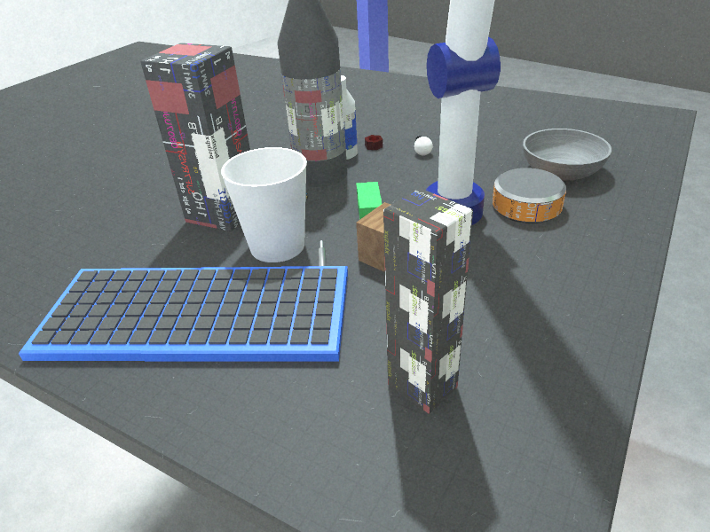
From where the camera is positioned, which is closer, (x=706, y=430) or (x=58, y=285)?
(x=58, y=285)

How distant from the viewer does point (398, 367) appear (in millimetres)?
452

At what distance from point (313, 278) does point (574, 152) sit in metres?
0.446

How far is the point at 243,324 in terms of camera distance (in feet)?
1.721

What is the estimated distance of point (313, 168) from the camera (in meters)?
0.751

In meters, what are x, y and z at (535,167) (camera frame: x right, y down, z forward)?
(0.240, -0.132, 0.735)

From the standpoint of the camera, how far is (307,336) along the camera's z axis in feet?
1.665

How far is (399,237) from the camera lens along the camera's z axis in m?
0.372

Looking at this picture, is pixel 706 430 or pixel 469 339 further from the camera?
pixel 706 430

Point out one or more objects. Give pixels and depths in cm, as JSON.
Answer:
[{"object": "bulb", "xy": [422, 145], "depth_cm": 81.0}, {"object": "can", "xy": [529, 195], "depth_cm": 65.2}, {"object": "bowl", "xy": [566, 152], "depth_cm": 78.8}, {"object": "cup", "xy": [269, 204], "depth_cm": 57.4}]

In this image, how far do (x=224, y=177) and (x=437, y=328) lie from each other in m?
0.297

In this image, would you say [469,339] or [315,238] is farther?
[315,238]

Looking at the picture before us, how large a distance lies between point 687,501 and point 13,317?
4.150ft

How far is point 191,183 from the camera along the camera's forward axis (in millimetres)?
666

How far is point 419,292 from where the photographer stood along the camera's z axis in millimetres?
385

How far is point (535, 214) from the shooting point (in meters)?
0.654

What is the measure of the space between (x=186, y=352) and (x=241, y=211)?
0.165 metres

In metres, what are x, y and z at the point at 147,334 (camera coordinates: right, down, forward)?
(-0.195, 0.065, 0.521)
